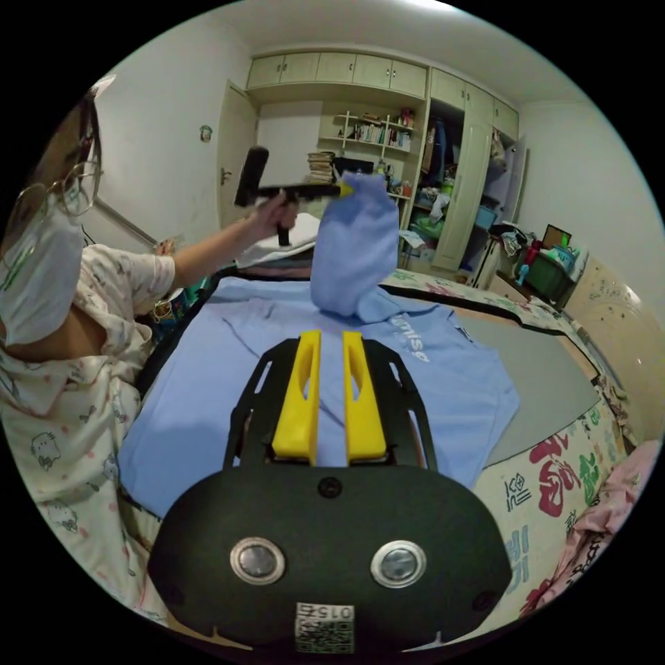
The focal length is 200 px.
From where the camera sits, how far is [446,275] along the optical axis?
3.37 m

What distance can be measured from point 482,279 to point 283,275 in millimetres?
3071

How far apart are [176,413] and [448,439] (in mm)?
614

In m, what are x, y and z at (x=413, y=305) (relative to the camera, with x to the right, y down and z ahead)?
(0.354, -0.139, 0.800)

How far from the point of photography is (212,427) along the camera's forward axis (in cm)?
33.4

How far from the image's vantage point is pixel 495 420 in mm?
396

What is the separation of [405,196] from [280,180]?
2509 mm

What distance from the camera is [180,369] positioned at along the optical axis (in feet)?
1.41

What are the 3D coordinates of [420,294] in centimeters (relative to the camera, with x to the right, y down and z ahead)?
(46.3, -22.5, 95.0)

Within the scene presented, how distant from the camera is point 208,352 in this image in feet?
1.61

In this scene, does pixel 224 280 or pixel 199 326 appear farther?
pixel 224 280

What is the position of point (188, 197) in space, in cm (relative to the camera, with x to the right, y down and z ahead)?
(-196.8, -191.7, 184.5)

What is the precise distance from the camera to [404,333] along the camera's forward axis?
64.0cm

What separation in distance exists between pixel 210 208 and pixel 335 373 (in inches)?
135.09

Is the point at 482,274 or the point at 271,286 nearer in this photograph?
the point at 271,286

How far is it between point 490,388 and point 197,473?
0.78 meters

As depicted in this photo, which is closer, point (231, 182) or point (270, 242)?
point (270, 242)

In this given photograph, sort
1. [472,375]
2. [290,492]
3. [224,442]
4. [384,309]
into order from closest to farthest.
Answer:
1. [290,492]
2. [224,442]
3. [472,375]
4. [384,309]

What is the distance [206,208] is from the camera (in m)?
2.28

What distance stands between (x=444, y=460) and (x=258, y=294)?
2.689 ft

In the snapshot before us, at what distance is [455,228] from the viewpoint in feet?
9.23

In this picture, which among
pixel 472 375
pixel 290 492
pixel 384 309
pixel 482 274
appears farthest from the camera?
pixel 482 274

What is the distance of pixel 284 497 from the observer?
0.07 m
